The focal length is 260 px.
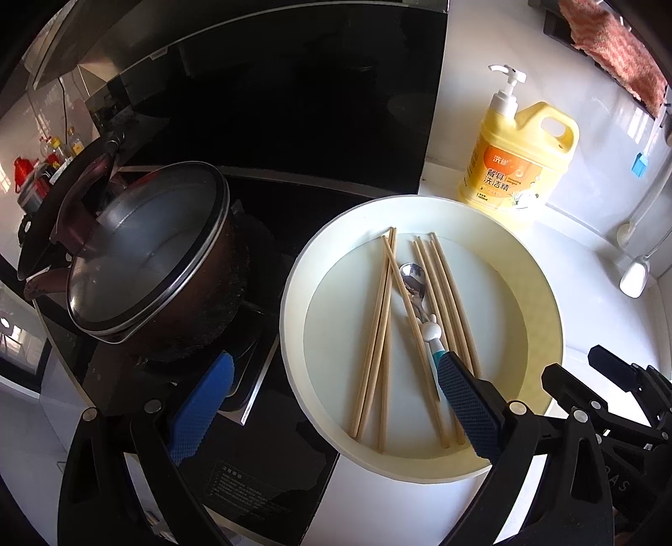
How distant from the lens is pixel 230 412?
23.3cm

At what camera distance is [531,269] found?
0.232 m

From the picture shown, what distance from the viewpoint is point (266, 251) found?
28.4cm

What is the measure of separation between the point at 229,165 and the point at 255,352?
370 mm

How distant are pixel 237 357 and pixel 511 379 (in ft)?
0.932

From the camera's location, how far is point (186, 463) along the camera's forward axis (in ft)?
0.655

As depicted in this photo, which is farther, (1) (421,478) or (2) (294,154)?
(2) (294,154)

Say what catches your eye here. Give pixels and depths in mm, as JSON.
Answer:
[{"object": "lidded pot", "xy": [143, 256], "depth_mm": 242}]

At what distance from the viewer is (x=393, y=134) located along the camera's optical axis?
29.3 cm

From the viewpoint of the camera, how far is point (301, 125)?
0.324m

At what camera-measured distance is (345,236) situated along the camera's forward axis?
10.91 inches

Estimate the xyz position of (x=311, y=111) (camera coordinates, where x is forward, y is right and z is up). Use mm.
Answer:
(300, -33, 231)

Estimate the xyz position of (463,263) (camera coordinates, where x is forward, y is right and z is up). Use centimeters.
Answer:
(28.9, 15.7, 2.1)

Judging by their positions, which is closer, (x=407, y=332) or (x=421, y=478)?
(x=421, y=478)

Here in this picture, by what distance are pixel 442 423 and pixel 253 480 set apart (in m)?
0.199

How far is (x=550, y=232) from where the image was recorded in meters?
0.345

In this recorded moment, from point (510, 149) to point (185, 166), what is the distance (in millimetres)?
363

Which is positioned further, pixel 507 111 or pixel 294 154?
pixel 294 154
